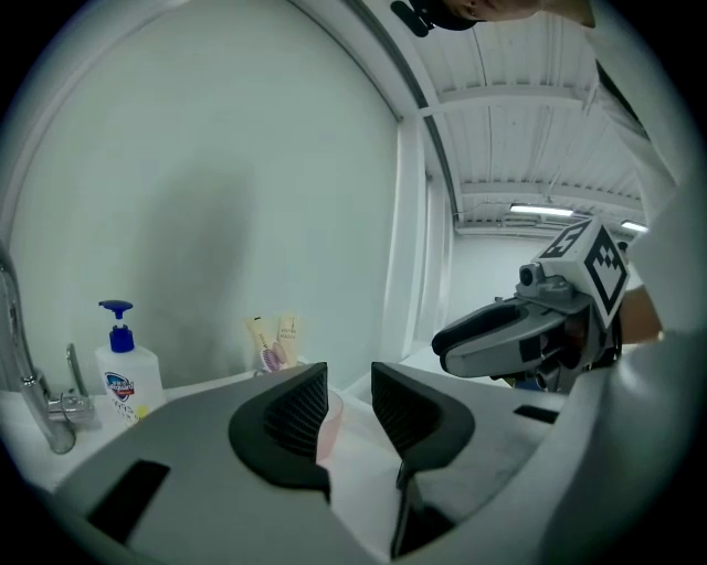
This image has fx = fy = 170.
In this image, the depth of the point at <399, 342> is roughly 106.8 cm.
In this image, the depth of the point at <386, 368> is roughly 10.2 cm.
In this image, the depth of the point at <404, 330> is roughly 105.7 cm.
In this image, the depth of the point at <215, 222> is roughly 31.8 cm.
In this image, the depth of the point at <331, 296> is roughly 67.1 cm.
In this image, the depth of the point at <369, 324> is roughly 94.5 cm.
